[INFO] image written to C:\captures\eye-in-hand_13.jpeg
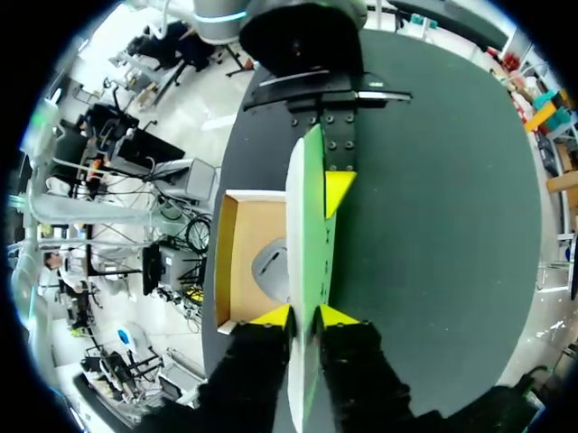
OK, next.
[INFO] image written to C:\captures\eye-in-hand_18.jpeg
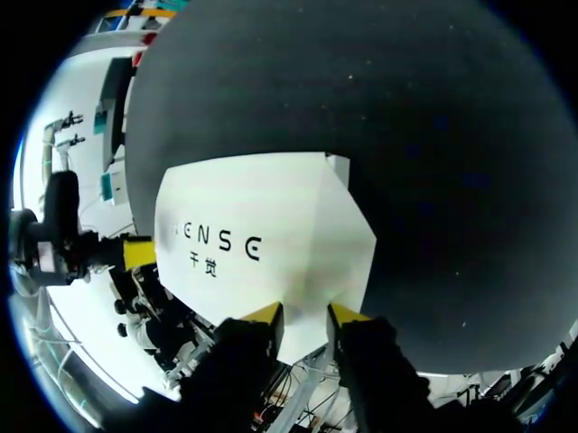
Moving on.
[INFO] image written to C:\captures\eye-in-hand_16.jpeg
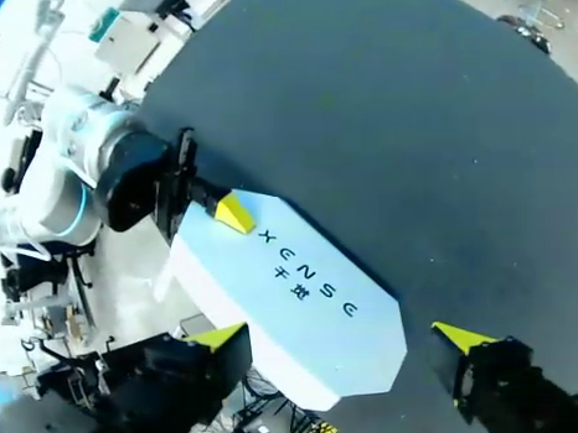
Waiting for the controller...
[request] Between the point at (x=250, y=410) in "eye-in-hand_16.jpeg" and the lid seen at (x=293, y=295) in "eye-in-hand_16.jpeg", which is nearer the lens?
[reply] The lid seen at (x=293, y=295) in "eye-in-hand_16.jpeg".
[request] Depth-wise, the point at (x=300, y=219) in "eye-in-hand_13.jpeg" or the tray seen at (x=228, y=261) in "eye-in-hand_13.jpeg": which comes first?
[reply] The point at (x=300, y=219) in "eye-in-hand_13.jpeg".
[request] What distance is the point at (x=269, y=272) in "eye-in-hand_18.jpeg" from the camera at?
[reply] Approximately 125 millimeters.
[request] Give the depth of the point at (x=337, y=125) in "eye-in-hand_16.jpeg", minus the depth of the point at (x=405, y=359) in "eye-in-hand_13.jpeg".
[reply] 124 millimeters.
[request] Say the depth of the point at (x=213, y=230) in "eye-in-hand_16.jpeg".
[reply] Approximately 246 millimeters.
